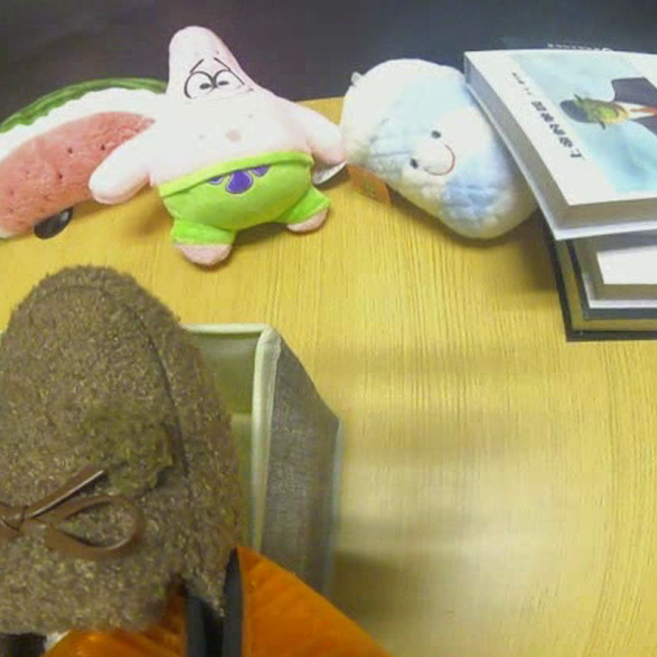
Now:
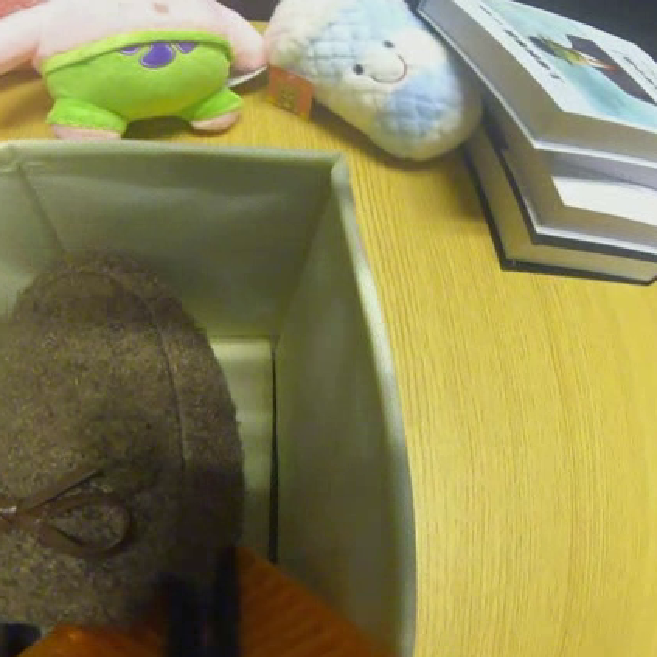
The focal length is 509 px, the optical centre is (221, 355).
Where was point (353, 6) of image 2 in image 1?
[401, 97]
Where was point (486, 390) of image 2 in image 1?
[534, 461]
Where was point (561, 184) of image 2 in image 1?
[605, 259]
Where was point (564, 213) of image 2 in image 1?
[609, 289]
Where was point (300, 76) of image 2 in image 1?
[371, 172]
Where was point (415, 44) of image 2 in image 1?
[461, 127]
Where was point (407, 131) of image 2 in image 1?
[466, 218]
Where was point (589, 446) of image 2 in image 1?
[635, 513]
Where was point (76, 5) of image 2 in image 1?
[168, 137]
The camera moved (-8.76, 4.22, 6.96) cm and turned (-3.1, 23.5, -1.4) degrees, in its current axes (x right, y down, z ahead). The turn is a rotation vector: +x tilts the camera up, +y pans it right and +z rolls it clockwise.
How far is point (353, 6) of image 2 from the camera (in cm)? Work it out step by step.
Same point in image 1: (401, 97)
Lens distortion: too large to triangulate
Depth ≈ 26.6 cm
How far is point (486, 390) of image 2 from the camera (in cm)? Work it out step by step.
Same point in image 1: (534, 461)
Lens distortion: too large to triangulate
Depth ≈ 28.1 cm
